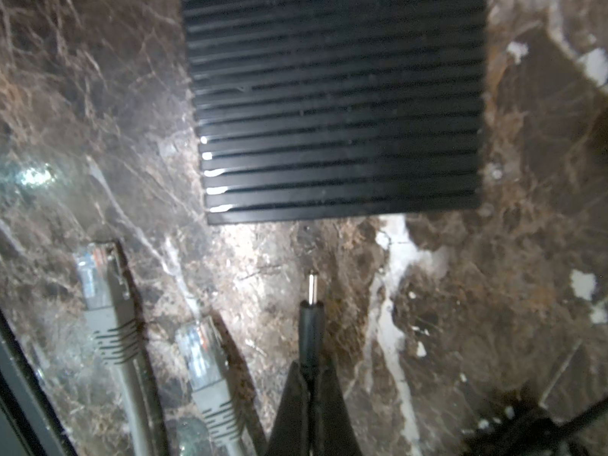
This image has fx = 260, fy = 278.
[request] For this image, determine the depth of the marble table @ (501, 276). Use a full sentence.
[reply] From the viewpoint of this photo, the marble table @ (501, 276) is 3.4 inches away.
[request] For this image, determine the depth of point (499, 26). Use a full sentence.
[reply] From the viewpoint of this photo, point (499, 26) is 2.8 inches away.
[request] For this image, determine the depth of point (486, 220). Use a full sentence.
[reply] From the viewpoint of this photo, point (486, 220) is 3.3 inches away.
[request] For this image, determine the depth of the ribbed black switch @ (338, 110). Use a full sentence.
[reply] From the viewpoint of this photo, the ribbed black switch @ (338, 110) is 3.2 inches away.
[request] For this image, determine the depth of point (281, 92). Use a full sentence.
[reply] From the viewpoint of this photo, point (281, 92) is 3.2 inches away.
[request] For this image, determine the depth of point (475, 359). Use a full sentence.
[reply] From the viewpoint of this photo, point (475, 359) is 3.6 inches away.
